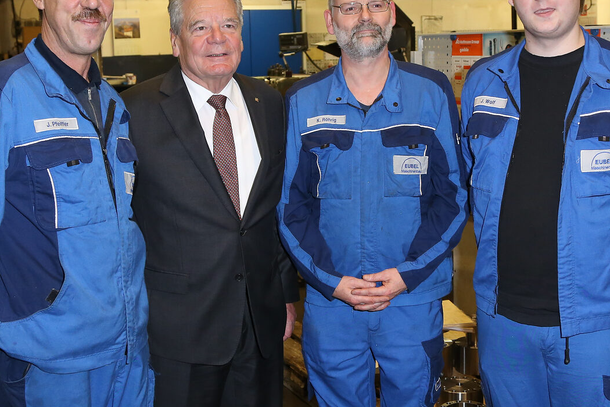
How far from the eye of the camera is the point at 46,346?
1.67 m

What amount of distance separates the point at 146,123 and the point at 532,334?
1232 mm

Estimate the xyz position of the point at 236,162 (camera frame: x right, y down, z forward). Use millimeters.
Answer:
(-206, -124, 2084)

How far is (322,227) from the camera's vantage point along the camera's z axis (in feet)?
7.13

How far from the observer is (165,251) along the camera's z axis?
2013mm

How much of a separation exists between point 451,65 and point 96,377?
288cm

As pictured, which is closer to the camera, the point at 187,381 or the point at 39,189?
the point at 39,189

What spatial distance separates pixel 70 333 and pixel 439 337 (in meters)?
1.09

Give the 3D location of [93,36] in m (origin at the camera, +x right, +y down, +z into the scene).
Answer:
(-0.55, -0.44, 1.79)

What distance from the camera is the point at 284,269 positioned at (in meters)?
2.26

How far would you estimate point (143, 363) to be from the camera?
75.1 inches

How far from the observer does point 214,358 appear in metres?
2.03

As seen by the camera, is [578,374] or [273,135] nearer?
[578,374]

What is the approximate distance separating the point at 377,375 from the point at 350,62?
5.28 feet

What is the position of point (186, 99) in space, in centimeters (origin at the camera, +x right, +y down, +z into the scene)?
(-35, -31, 205)

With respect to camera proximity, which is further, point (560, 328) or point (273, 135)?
point (273, 135)

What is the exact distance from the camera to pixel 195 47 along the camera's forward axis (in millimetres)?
2038

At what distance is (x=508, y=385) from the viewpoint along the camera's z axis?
1.94m

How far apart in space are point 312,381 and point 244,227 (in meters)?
0.56

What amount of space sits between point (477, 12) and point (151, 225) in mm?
11033

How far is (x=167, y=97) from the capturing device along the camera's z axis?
2.06 m
